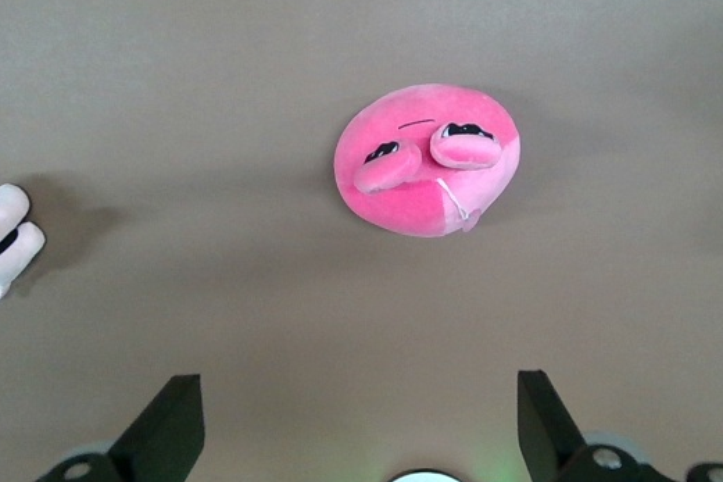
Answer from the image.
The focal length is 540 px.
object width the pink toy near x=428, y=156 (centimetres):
19.0
